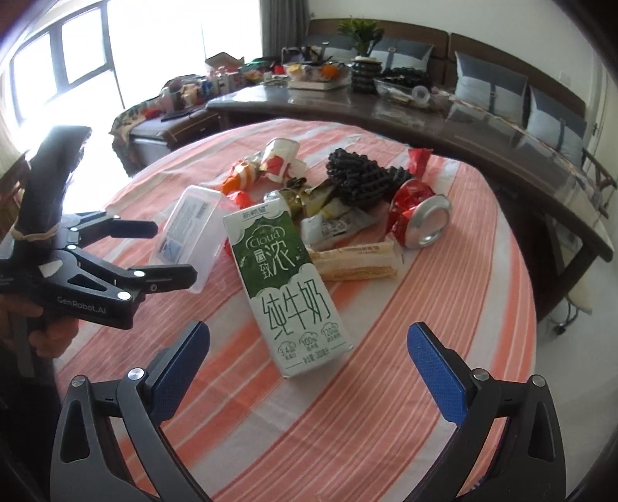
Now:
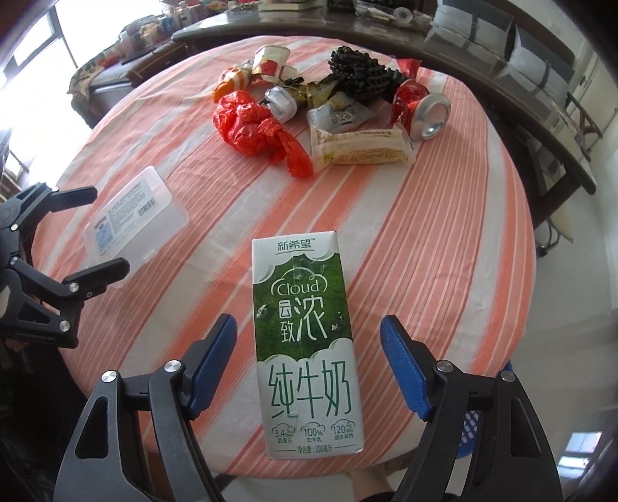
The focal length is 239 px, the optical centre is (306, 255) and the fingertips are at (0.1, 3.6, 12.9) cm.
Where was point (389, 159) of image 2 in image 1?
[377, 275]
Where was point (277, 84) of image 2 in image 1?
[279, 185]
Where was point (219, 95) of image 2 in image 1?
[227, 188]
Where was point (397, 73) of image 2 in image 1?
[399, 172]
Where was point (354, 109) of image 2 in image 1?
[351, 216]
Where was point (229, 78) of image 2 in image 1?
[237, 172]
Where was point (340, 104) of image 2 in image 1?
[333, 213]
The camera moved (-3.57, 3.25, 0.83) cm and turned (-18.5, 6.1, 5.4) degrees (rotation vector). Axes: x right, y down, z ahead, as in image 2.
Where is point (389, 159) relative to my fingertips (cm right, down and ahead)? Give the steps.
Same point in image 1: (377, 275)
Lens distortion: too large to triangulate
Depth by eye ≈ 19.0 cm
Right of the camera ≈ 7.3 cm
Down from the camera ≈ -8.5 cm
From the fingertips = (right, down, depth) − fingertips = (7.3, -8.5, 19.0) − (0.1, 3.6, 12.9) = (7.2, -12.1, 6.1) cm
Is that point where the fingertips would close? no
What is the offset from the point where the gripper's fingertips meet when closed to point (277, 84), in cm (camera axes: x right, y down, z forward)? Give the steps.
Same point in image 1: (279, 185)
Lens distortion: too large to triangulate
Depth by eye ≈ 21.9 cm
Right of the camera ≈ -3.3 cm
Down from the camera ≈ -19.4 cm
From the fingertips = (right, down, depth) − fingertips = (-3.3, -19.4, 21.9) − (0.1, 3.6, 12.9) = (-3.4, -23.0, 9.0) cm
Is that point where the fingertips would close? no
